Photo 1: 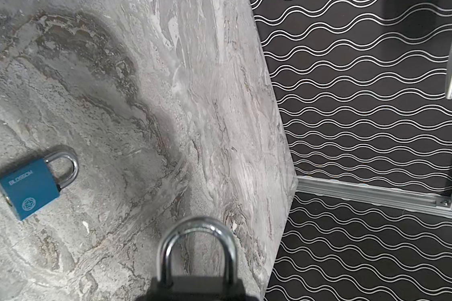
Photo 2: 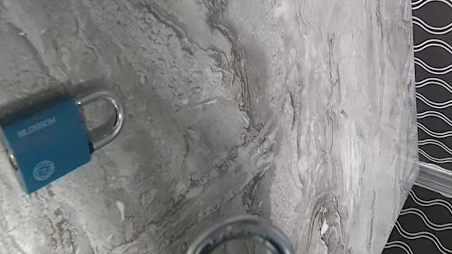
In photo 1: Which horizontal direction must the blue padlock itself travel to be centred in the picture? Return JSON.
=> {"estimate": "right"}
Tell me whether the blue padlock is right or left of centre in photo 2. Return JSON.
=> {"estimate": "left"}
